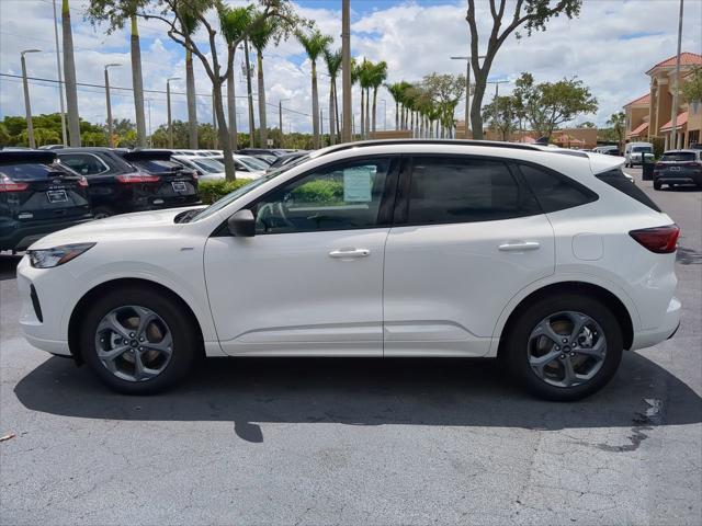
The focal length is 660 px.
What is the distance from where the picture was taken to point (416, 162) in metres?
4.45

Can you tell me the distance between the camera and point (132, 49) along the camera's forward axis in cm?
2706

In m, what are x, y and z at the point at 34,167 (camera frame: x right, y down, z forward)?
(-4.33, -1.31, 9.02)

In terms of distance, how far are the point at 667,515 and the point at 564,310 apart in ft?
4.76

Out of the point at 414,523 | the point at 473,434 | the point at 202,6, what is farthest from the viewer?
the point at 202,6

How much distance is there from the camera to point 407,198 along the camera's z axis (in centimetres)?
438

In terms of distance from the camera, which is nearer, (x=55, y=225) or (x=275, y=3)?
(x=55, y=225)

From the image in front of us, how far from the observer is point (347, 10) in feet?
50.1

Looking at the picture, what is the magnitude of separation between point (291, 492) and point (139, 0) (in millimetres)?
14888

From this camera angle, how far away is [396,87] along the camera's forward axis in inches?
2525

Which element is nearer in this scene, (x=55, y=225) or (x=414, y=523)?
(x=414, y=523)

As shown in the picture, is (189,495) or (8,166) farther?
(8,166)

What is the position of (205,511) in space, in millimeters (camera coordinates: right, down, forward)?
(-697, 1191, 3164)

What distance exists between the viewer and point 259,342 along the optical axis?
14.4 ft

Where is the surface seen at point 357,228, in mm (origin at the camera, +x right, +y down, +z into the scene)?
(40, -227, 4328)

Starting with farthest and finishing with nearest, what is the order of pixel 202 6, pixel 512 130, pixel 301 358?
1. pixel 512 130
2. pixel 202 6
3. pixel 301 358

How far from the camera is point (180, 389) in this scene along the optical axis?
468cm

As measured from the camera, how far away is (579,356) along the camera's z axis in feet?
14.4

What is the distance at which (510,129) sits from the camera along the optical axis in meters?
61.4

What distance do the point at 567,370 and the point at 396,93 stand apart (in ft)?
205

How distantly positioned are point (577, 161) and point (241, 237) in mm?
2310

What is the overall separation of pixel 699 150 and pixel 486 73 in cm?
1607

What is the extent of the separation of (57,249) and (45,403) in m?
1.05
